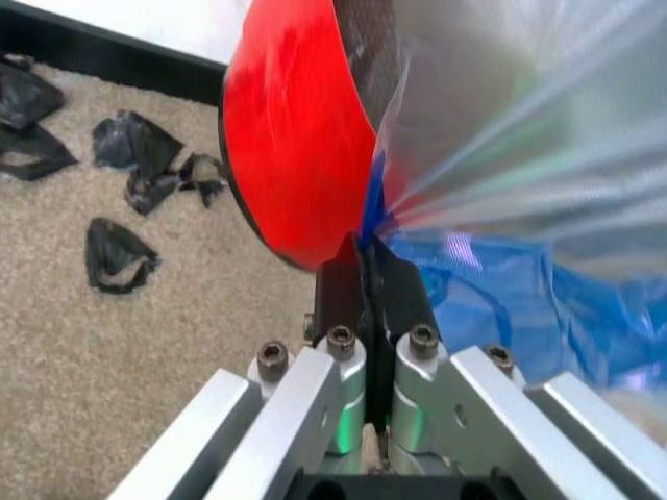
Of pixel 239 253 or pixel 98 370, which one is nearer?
pixel 98 370

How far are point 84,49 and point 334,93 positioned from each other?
1.247 ft

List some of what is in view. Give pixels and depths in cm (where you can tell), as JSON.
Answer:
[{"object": "trash bin", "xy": [287, 134], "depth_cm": 18.2}, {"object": "garbage bag", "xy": [501, 156]}]

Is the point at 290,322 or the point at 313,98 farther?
the point at 290,322

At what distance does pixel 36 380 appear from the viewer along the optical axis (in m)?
0.269

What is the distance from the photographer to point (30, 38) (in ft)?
1.177

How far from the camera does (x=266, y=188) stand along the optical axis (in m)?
0.204

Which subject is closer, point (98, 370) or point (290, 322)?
point (98, 370)

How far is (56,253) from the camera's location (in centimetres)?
31.4

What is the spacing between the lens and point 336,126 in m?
0.162

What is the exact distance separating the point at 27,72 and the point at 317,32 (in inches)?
15.38

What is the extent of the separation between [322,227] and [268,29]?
0.086 m

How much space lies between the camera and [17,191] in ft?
1.048

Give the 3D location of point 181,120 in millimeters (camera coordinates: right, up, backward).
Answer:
(-198, 131, -443)

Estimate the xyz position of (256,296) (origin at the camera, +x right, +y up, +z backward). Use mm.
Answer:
(-88, -38, -394)

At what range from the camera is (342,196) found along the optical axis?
0.568 ft

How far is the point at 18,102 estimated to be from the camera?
1.138ft

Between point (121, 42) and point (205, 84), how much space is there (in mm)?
100
